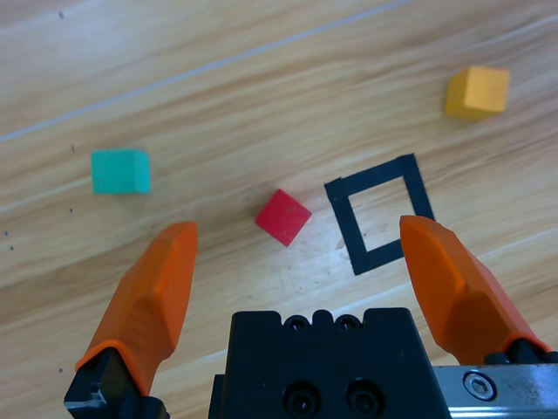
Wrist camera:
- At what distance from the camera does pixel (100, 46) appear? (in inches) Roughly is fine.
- roughly 14 in
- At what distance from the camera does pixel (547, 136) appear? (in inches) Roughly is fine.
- roughly 15 in
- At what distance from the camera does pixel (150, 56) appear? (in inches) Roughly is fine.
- roughly 14 in
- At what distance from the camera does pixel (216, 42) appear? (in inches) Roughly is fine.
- roughly 14 in
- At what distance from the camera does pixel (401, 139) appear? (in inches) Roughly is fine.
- roughly 14 in
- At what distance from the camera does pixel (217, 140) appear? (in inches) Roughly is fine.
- roughly 14 in
